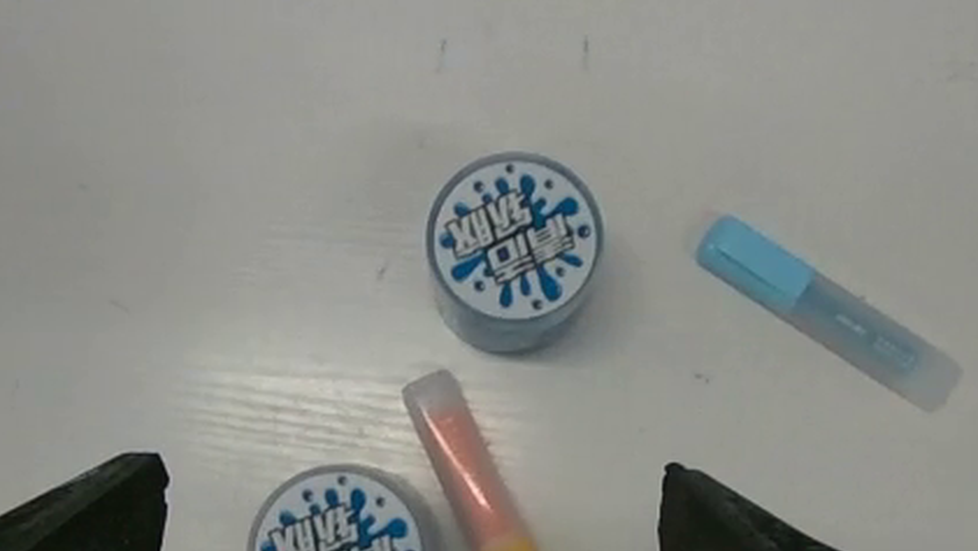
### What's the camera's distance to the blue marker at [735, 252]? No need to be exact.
38 cm

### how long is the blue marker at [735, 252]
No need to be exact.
12 cm

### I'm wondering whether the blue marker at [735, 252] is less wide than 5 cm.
yes

